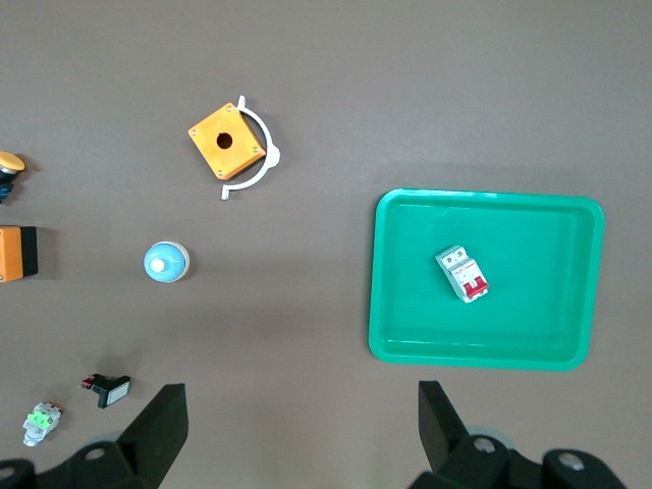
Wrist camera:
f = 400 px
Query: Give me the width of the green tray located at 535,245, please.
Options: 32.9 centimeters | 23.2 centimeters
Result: 32.9 centimeters
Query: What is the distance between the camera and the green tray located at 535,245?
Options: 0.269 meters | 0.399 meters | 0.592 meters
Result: 0.592 meters
